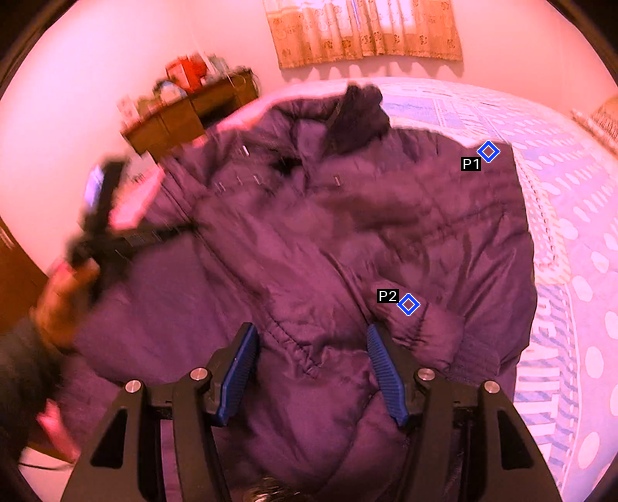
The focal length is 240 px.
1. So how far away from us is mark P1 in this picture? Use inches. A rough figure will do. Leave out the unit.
6
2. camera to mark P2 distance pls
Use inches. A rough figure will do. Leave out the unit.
5
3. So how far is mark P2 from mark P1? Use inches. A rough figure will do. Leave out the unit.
7
